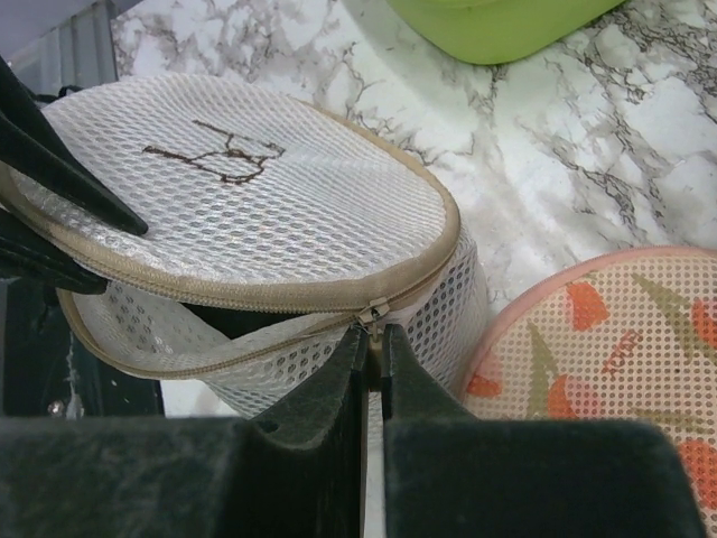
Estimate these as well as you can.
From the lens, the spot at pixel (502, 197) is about 28.9 cm away.
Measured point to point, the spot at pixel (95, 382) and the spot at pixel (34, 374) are 5.9 cm apart.
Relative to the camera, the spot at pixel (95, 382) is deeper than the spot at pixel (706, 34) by 6.8 cm.
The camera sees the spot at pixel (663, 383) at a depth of 18.0 cm.
